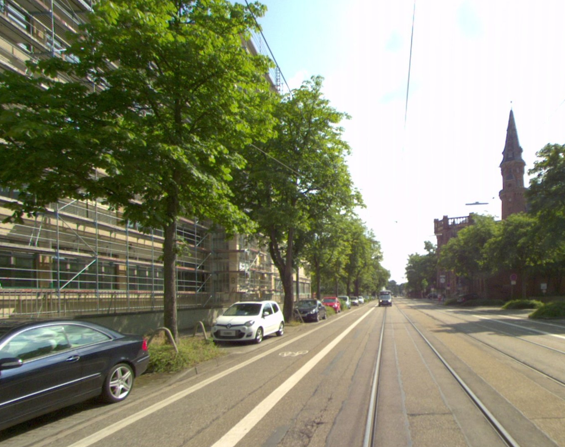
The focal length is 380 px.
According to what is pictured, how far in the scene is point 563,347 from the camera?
855 cm

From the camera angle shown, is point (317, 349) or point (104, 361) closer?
point (104, 361)

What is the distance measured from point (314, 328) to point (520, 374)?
14.2 metres

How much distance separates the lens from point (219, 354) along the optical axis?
1193cm

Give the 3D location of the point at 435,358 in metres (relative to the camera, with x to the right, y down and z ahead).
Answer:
(3.76, 3.27, 8.46)

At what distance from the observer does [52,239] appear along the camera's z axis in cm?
2475

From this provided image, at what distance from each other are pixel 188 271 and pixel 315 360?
28829 mm

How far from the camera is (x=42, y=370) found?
557 cm

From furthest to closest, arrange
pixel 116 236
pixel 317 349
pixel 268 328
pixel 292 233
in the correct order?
pixel 116 236 → pixel 292 233 → pixel 268 328 → pixel 317 349

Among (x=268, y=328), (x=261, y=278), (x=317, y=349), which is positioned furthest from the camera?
(x=261, y=278)

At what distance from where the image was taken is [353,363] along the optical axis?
8542 mm

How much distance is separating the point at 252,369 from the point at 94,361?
12.1 feet

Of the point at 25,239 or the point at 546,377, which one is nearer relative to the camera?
the point at 546,377

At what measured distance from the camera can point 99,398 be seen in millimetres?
6263

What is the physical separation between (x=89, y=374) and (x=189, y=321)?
1272cm

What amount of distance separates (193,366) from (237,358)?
1.96 metres

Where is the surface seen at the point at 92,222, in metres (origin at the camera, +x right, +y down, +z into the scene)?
(-10.12, 0.25, 25.35)

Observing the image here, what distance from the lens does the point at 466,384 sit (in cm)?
573

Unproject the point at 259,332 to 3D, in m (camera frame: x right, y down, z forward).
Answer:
(-0.72, 3.81, 13.57)

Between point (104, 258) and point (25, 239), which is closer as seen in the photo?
point (25, 239)

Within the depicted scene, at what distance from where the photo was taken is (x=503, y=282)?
47187 millimetres

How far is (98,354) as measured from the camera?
253 inches

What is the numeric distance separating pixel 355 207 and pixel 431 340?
523 inches
